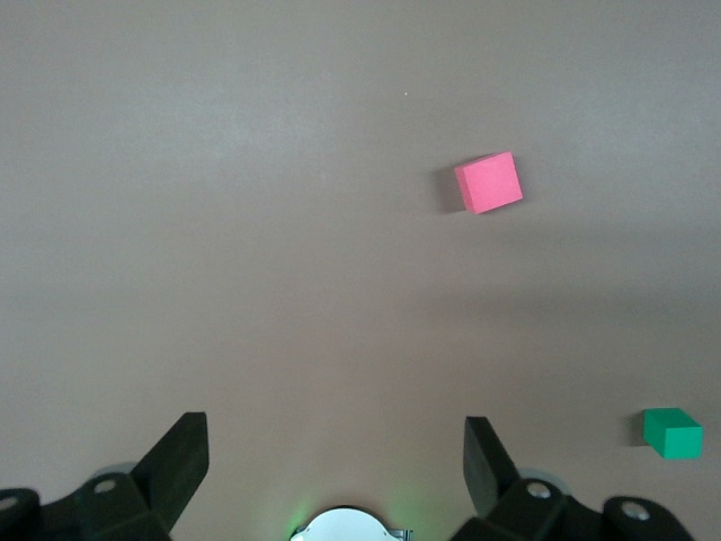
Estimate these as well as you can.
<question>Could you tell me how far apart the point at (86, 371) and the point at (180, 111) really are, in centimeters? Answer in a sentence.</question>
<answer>The straight-line distance between the point at (86, 371) and the point at (180, 111) is 42 centimeters.</answer>
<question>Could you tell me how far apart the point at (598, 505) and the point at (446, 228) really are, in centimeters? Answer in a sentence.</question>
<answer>The straight-line distance between the point at (598, 505) and the point at (446, 228) is 51 centimeters.</answer>
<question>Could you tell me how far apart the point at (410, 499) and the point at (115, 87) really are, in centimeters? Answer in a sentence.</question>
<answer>The straight-line distance between the point at (410, 499) and the point at (115, 87) is 74 centimeters.</answer>
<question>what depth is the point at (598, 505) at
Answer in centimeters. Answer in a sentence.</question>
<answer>The point at (598, 505) is at a depth of 69 centimeters.</answer>
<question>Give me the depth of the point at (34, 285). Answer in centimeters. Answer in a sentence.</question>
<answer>In this image, the depth of the point at (34, 285) is roughly 64 centimeters.</answer>
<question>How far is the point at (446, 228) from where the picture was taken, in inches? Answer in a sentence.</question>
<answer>The point at (446, 228) appears at a camera distance of 24 inches.</answer>
